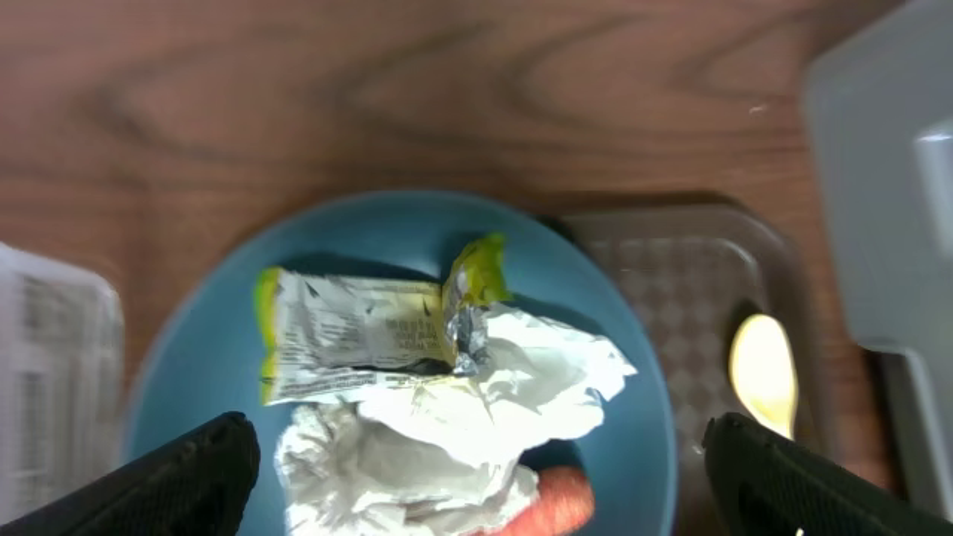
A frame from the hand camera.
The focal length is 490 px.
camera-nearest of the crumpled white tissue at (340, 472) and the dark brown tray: crumpled white tissue
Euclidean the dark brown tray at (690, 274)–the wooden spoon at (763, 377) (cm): 6.1
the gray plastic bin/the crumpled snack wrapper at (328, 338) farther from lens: gray plastic bin
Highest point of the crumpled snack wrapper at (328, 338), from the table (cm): 5.3
